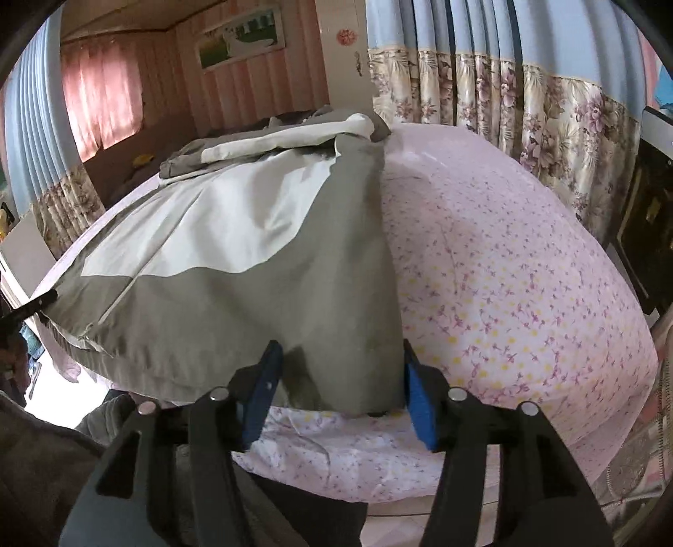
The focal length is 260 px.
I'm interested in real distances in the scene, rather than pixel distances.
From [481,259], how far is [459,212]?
0.235 feet

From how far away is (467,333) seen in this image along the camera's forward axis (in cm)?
12.8

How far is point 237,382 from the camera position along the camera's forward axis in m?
0.081

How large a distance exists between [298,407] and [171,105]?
13.857 feet

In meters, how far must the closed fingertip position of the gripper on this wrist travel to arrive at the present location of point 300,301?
0.034

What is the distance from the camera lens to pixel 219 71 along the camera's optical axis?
2.430 meters

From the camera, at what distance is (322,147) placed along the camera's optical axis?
37.8 cm

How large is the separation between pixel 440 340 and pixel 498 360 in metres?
0.035

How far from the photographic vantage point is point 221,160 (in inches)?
16.59

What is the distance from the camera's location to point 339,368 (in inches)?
4.15

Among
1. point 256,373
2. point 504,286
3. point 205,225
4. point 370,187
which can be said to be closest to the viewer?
point 256,373

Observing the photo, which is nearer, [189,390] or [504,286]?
[189,390]

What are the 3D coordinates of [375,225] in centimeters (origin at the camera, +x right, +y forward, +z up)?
(2.3, 15.4, 3.1)

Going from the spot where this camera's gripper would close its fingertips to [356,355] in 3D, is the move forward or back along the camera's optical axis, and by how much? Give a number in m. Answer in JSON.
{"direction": "back", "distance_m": 0.026}

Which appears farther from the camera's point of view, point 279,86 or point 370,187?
point 279,86

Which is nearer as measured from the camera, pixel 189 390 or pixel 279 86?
pixel 189 390

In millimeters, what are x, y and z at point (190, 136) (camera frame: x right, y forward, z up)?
(-2160, 2945, 2054)

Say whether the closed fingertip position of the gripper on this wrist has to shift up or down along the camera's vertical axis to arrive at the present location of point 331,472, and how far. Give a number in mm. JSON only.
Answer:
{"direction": "down", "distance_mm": 47}

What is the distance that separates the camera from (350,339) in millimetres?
107

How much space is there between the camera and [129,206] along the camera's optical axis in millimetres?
392

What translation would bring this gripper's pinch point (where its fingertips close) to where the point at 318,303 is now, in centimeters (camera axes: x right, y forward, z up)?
(-1.1, 0.0, 2.3)

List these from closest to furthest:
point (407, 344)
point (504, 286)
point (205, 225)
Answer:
1. point (407, 344)
2. point (504, 286)
3. point (205, 225)

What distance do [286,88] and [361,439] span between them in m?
3.628

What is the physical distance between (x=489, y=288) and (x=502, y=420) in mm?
107

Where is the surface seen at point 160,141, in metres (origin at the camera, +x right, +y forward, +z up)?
(-2.282, 2.412, 1.734)

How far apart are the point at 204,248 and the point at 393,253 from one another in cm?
16.2

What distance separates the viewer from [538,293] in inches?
5.42
